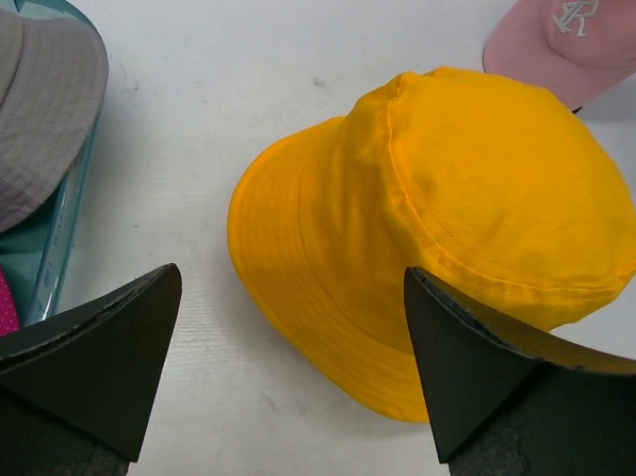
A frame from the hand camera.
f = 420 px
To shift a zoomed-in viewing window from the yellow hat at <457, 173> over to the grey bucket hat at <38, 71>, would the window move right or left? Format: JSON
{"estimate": "left"}
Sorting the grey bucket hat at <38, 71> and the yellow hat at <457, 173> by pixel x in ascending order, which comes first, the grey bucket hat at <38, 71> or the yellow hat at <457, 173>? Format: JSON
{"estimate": "the grey bucket hat"}
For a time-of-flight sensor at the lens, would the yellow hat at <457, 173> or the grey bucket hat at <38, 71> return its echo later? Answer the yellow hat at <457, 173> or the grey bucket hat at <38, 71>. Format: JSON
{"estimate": "the grey bucket hat"}
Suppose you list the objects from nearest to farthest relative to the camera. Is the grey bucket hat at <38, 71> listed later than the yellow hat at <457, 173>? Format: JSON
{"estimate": "yes"}
